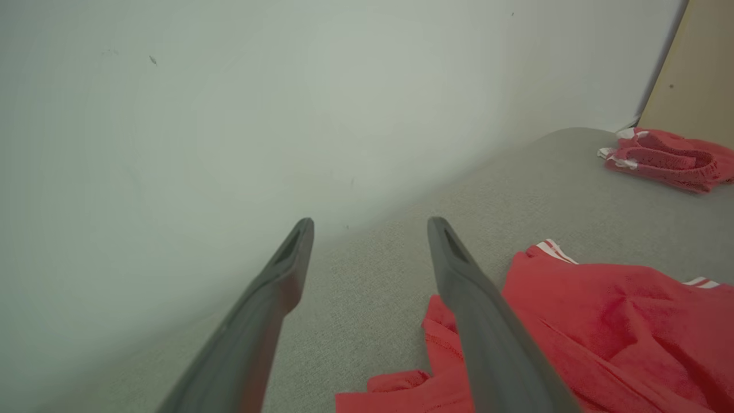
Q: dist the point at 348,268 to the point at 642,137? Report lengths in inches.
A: 18.7 in
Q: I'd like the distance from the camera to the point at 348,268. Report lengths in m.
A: 0.343 m
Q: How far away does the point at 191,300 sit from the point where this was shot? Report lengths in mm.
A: 442 mm
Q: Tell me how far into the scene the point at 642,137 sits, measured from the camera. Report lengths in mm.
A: 396 mm
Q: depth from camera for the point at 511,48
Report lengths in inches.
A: 21.1 in
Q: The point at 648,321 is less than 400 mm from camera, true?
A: yes
